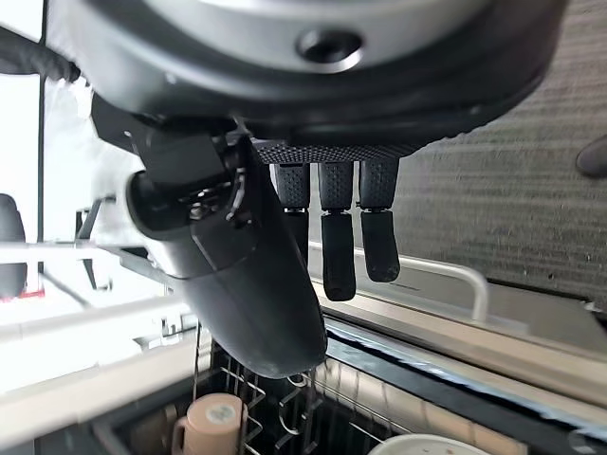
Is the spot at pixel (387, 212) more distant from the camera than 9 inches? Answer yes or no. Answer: no
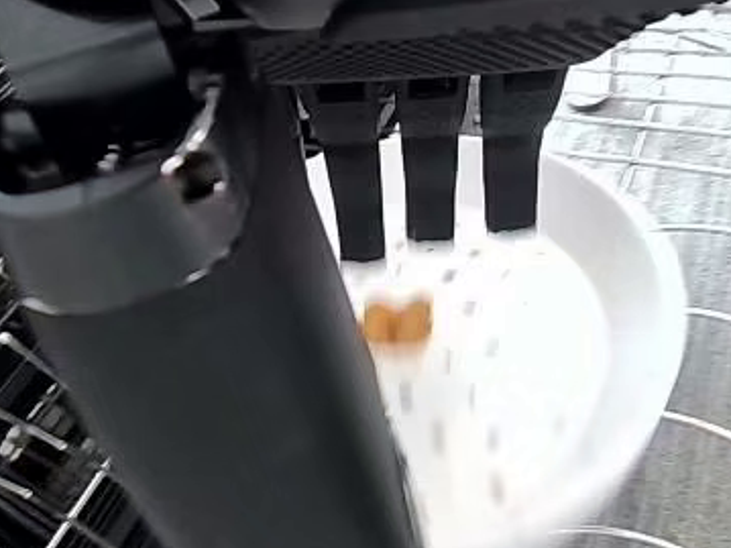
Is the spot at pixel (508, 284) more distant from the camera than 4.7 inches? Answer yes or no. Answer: yes
